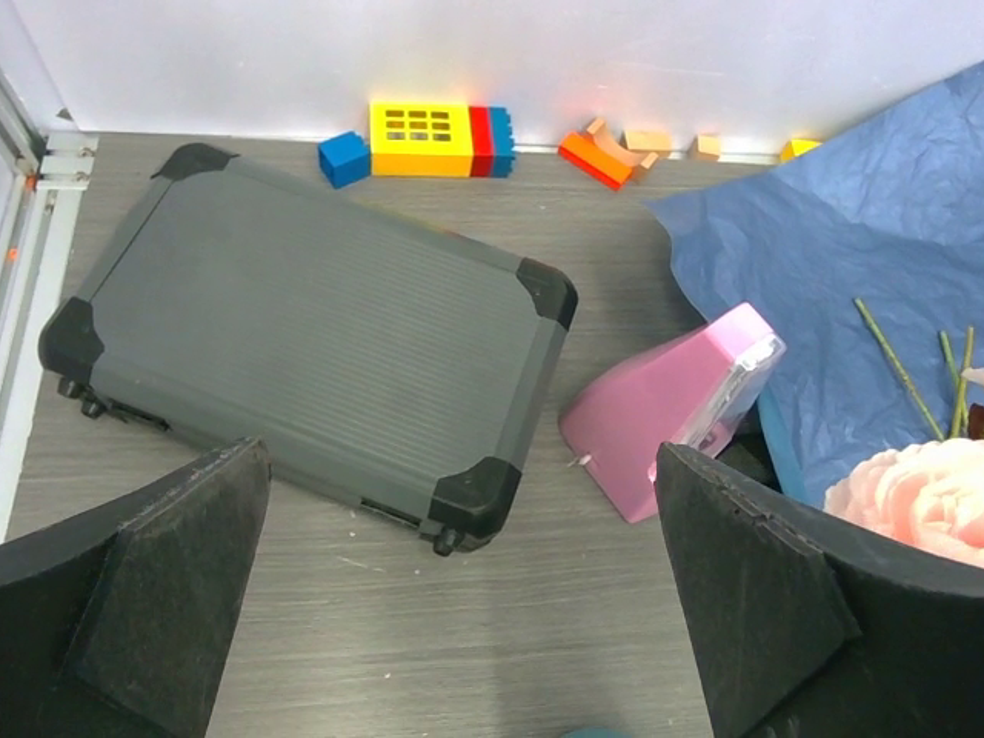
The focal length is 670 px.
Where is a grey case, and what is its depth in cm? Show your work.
Pixel: (283, 315)
Endpoints: (102, 256), (535, 426)
Apparent size = √((535 − 102)² + (426 − 256)²) = 465 px
Real size ≈ 32.4 cm
Depth = focal length × real size ÷ apparent size = 670 × 32.4 ÷ 465 = 46.7 cm
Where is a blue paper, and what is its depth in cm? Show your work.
Pixel: (900, 219)
Endpoints: (832, 141), (949, 415)
Apparent size = √((949 − 832)² + (415 − 141)²) = 298 px
Real size ≈ 30.4 cm
Depth = focal length × real size ÷ apparent size = 670 × 30.4 ÷ 298 = 68.3 cm
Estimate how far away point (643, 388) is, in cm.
44.9
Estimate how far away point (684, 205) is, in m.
0.593
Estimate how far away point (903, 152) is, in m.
0.692
